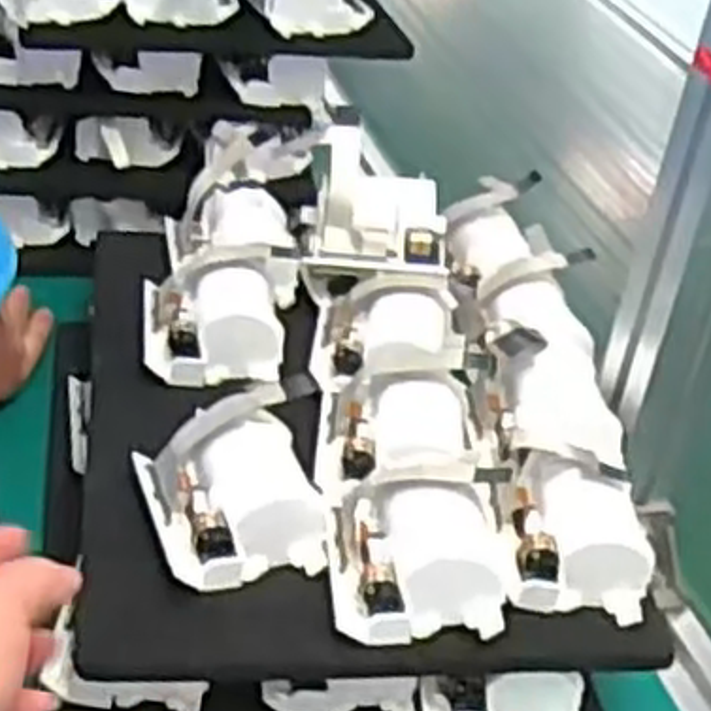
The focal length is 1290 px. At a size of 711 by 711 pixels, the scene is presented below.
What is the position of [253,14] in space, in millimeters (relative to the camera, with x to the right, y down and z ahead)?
(-65, -216, 817)

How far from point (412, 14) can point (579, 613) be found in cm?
118.7

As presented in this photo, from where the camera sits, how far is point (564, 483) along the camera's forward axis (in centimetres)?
58.3

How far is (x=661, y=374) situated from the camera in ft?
2.05

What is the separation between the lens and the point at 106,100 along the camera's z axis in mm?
844

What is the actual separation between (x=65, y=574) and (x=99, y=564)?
77 millimetres

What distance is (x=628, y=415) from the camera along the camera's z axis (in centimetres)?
64.3

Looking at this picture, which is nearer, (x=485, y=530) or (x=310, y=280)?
(x=485, y=530)

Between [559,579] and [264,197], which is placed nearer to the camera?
[559,579]

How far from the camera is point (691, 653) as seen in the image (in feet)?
2.13

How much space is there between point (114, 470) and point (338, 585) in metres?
0.13

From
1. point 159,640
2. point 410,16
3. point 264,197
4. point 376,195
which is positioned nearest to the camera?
point 159,640

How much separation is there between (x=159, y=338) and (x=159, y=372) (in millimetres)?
22

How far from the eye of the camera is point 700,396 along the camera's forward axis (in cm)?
65.0

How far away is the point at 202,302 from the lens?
681mm

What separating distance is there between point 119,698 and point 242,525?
9.3 centimetres

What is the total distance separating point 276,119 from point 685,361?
357 millimetres

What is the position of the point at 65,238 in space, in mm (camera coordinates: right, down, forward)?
(-199, -80, 879)

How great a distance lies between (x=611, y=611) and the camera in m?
0.57

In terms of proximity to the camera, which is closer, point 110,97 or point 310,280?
point 310,280

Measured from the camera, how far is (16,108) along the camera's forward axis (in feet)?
2.73

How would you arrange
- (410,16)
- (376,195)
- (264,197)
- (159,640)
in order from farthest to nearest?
1. (410,16)
2. (264,197)
3. (376,195)
4. (159,640)

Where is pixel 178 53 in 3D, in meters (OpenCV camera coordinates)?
(-0.117, -0.199, 0.849)
